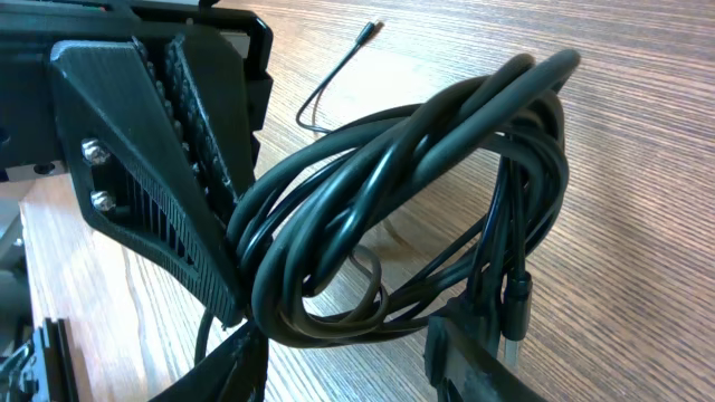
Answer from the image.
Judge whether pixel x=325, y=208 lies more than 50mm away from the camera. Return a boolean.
True
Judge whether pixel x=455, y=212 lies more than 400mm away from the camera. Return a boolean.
False
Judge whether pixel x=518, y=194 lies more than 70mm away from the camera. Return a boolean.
True
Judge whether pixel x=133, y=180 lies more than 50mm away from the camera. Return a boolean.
True
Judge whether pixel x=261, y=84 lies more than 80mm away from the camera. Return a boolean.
True
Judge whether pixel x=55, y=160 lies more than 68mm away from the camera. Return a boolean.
True
